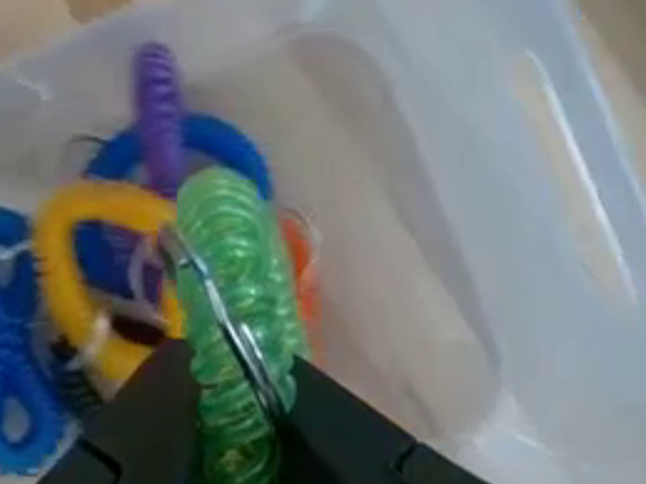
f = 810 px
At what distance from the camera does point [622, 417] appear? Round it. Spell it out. Twenty-four centimetres
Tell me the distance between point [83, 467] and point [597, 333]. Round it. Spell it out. Nineteen centimetres
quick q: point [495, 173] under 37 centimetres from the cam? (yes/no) Yes
